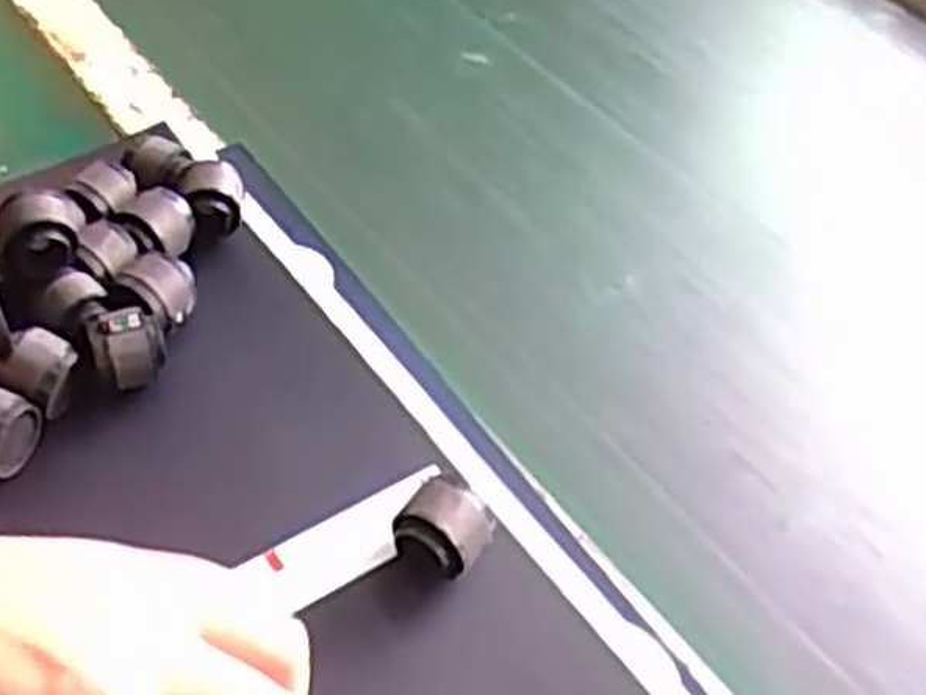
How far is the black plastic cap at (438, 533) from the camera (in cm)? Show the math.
Opposite edges: (463, 482), (402, 557)
True size ≈ 3.2 cm
Size in the image = √((463 − 402)² + (557 − 482)²) = 97 px
Focal length ≈ 1180 px
Depth = focal length × true size ÷ size in the image = 1180 × 3.2 ÷ 97 = 38.9 cm
